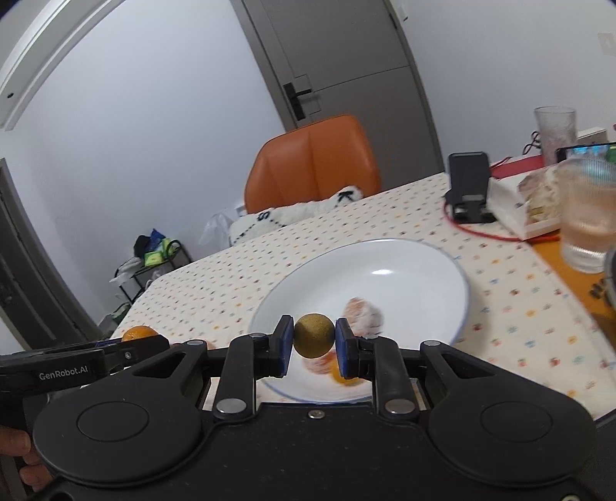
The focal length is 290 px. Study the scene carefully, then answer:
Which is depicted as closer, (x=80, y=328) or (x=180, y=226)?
(x=180, y=226)

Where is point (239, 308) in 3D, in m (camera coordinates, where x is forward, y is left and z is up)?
(0.383, 0.107, -0.074)

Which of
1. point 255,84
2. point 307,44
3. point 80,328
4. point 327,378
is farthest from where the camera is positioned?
point 80,328

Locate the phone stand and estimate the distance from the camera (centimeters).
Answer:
[471,189], 35.6 centimeters

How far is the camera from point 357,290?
0.312 m

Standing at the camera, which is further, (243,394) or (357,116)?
(357,116)

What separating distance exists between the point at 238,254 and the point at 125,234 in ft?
6.194

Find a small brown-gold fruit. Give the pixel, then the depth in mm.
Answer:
(314,335), 125 mm

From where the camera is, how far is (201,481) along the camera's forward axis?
34 mm

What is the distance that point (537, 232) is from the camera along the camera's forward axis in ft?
0.839

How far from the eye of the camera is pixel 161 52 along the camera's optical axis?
1286 millimetres

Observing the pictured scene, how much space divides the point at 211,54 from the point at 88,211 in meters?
1.547

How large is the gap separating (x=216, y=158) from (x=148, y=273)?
0.972 meters

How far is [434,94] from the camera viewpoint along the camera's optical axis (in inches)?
52.53

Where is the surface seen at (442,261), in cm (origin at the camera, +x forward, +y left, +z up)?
(25.4, -11.8, -0.6)

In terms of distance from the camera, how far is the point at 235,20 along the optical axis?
1.235m

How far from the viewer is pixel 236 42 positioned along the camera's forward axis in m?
1.313

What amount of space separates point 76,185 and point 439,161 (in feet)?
8.953

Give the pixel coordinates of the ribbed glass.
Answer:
[587,216]

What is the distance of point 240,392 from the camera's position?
62mm
